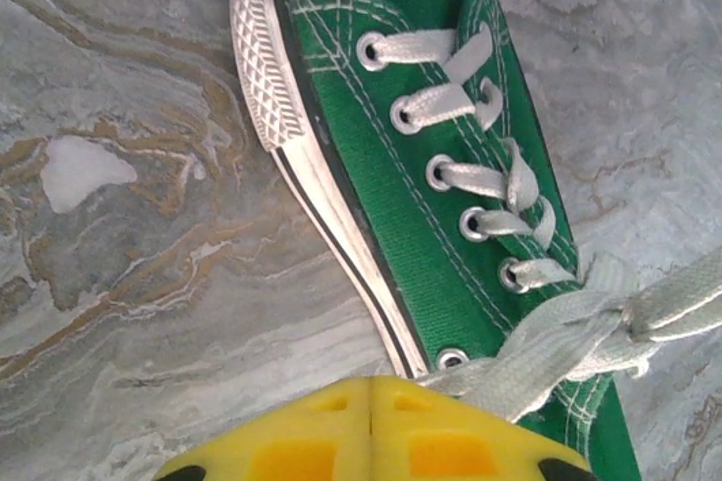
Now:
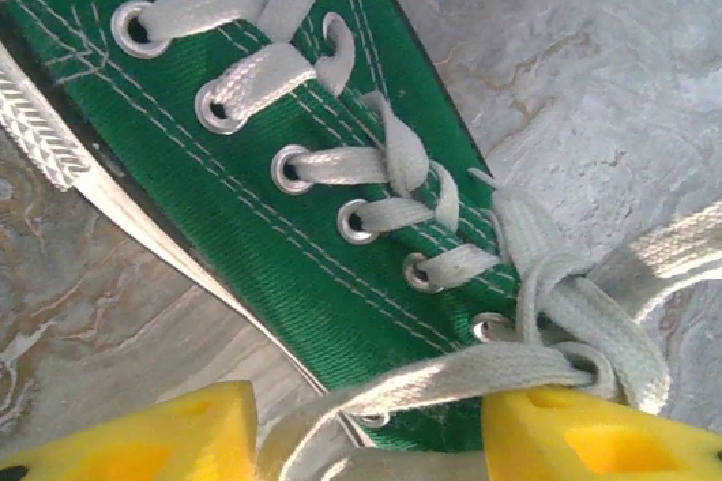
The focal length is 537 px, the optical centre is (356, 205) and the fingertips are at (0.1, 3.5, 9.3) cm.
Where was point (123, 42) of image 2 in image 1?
[360, 56]
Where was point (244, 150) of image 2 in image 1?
[413, 148]
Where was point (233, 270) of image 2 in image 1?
[382, 229]
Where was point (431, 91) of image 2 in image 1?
[540, 156]
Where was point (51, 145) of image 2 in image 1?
[283, 112]
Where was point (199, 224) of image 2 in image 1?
[370, 188]
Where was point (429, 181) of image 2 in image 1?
[535, 207]
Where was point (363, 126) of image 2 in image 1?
[497, 155]
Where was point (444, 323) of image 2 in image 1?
[518, 319]
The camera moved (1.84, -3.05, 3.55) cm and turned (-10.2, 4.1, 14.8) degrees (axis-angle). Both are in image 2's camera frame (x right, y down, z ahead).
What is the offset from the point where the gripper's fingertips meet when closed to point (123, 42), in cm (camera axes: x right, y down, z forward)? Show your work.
Same point in image 1: (360, 56)
Lens distortion: small
Without the rotation = (360, 56) rotated by (10.2, -4.1, -14.8) degrees = (267, -44)
Shift in x = 267 - 123 = 144 px
Pixels from centre = 267 - 356 = -89 px
Depth = (focal length · move right - pixels from centre · move ahead) / shift = (537 · 1.84 - (-89) · 3.55) / 144 = (988.08 - (-315.95)) / 144 = 1304.03 / 144 = 9.1 cm
Right of the camera = (x - centre x) · depth / focal length = (123 - 356) · 9.1 / 537 = -3.9 cm
Down from the camera = (y - centre y) · depth / focal length = (42 - 205) · 9.1 / 537 = -2.8 cm
Offset = (right, down, depth) - fingertips = (-3.9, -2.8, 9.1) - (0.1, 3.5, 9.3) = (-4.0, -6.3, -0.2) cm
Would closing now pinch that exact spot? no
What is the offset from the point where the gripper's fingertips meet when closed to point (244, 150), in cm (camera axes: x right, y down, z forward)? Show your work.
Same point in image 1: (413, 148)
Lens distortion: small
Without the rotation = (413, 148) rotated by (10.2, -4.1, -14.8) degrees = (347, 42)
Shift in y = 42 - 150 = -108 px
Pixels from centre = 42 - 205 = -163 px
Depth = (focal length · move down - pixels from centre · move ahead) / shift = (537 · (-3.05) - (-163) · 3.55) / (-108) = (-1637.85 - (-578.65)) / (-108) = -1059.2 / (-108) = 9.8 cm
Right of the camera = (x - centre x) · depth / focal length = (244 - 356) · 9.8 / 537 = -2.0 cm
Down from the camera = (y - centre y) · depth / focal length = (150 - 205) · 9.8 / 537 = -1.0 cm
Offset = (right, down, depth) - fingertips = (-2.0, -1.0, 9.8) - (0.1, 3.5, 9.3) = (-2.1, -4.5, 0.5) cm
Would closing now pinch that exact spot? no
